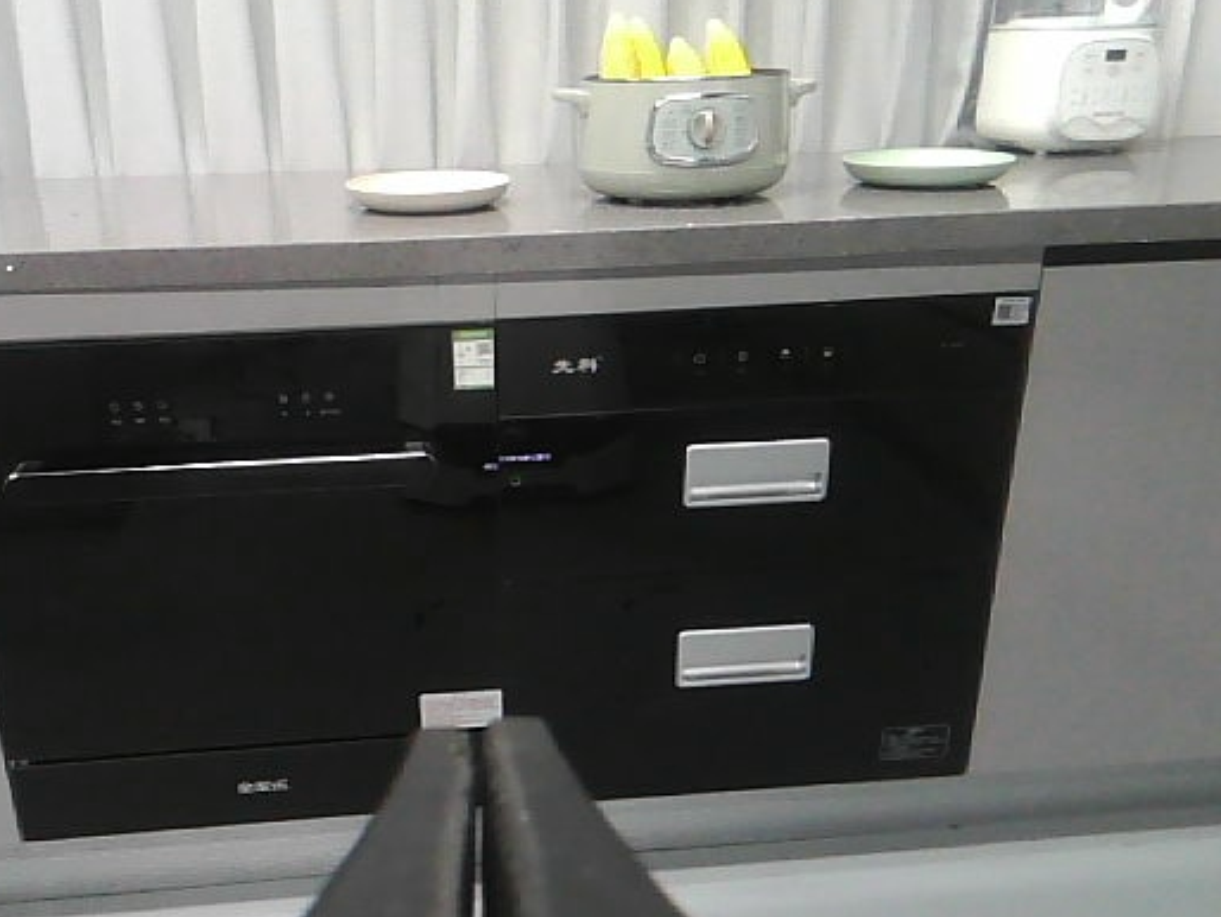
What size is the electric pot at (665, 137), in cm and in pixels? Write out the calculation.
True span ≈ 23.4 cm
Edges: (577, 141), (786, 132)
Span in pixels = √((786 − 577)² + (141 − 132)²) = 209 px
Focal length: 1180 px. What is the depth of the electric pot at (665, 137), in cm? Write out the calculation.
Distance from the camera = focal length × true span ÷ span in pixels = 1180 × 23.4 ÷ 209 = 132.1 cm
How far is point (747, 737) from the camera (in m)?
1.483
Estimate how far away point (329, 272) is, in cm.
120.4
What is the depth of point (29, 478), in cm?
124.8
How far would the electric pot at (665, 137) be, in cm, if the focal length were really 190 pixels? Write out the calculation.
Distance from the camera = focal length × true span ÷ span in pixels = 190 × 23.4 ÷ 209 = 21.3 cm
